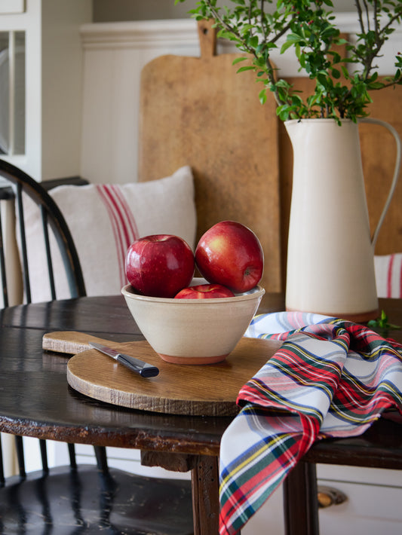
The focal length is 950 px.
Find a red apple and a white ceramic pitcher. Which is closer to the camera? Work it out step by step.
Red apple: pixel (230, 256), depth ≈ 107.7 cm
White ceramic pitcher: pixel (332, 221), depth ≈ 134.6 cm
Compare the depths: 107.7 < 134.6
Answer: red apple
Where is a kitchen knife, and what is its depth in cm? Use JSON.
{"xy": [127, 361], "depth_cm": 104.9}
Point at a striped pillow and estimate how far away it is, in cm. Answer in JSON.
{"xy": [110, 228], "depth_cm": 224.4}
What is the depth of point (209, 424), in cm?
95.1
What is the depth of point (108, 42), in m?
2.555
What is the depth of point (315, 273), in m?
1.350
